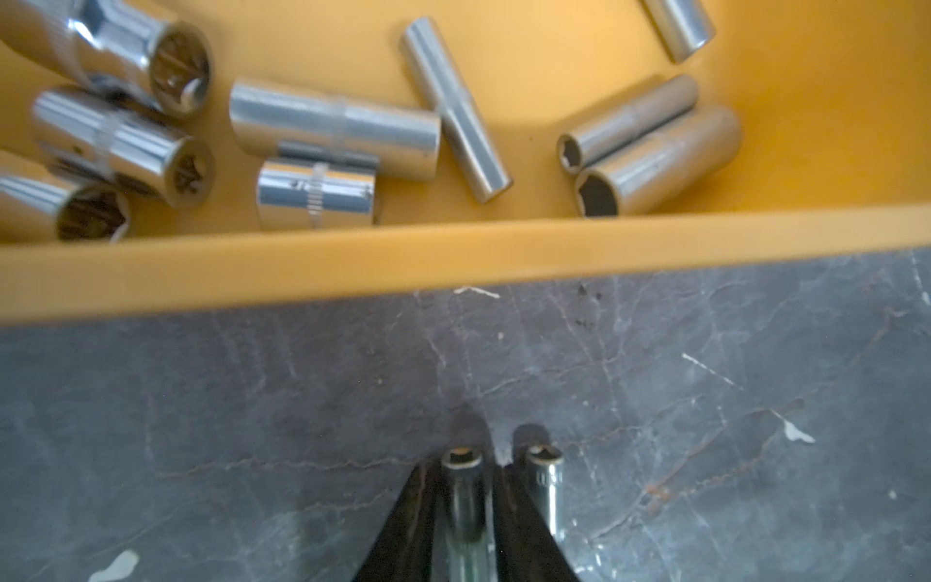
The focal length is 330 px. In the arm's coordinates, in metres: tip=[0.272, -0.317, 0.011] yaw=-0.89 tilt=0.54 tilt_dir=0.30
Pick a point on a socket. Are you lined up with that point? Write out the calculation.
Socket: pixel (464, 495)
Going straight down, the gripper lands at: (462, 478)
Gap right in the image ~ 0.000 m
Gap up in the image ~ -0.002 m
Image right, in the arm's axes = (cos(yaw), sin(yaw)) = (cos(-0.89), sin(-0.89)) = (0.629, -0.777)
Image up, in the arm's axes = (-sin(yaw), cos(yaw)) = (0.777, 0.629)
Move = gap right * image right + gap up * image up = 0.000 * (0.629, -0.777) + (-0.002) * (0.777, 0.629) = (-0.002, -0.001) m
Target = tip + move = (0.272, -0.317) + (-0.002, -0.001) = (0.270, -0.318) m
Distance to move = sqrt((-0.002)**2 + (-0.001)**2) = 0.002 m
Lined up (within 0.02 m)? 0.002 < 0.02, so yes
